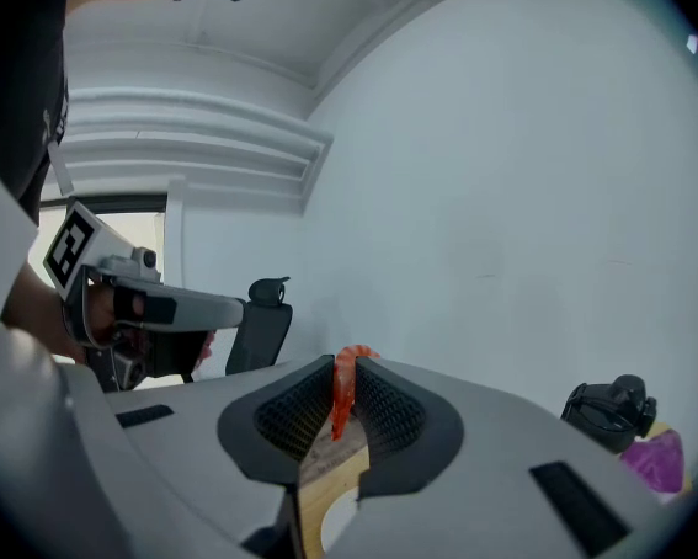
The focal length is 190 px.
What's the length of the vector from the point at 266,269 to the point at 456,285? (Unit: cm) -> 128 cm
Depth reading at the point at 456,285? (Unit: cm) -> 65 cm
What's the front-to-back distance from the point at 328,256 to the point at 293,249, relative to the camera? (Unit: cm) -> 23 cm
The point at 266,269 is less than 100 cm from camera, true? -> no
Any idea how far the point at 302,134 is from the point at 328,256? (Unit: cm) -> 88 cm
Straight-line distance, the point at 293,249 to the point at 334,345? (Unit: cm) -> 85 cm
